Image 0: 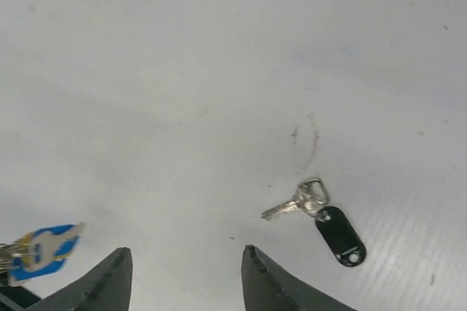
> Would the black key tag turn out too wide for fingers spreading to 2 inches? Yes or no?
No.
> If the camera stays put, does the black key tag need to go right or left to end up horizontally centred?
Left.
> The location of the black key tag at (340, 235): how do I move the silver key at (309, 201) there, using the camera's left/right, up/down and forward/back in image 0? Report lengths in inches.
0.8 inches to the right; 1.0 inches down; 0.4 inches back.
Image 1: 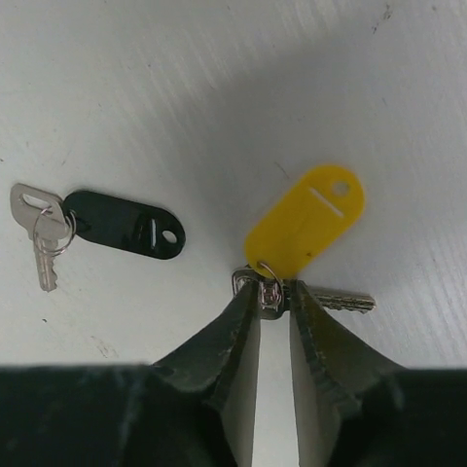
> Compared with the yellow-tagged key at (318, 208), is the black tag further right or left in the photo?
Left.
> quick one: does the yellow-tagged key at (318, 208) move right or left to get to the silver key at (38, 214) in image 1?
Left.
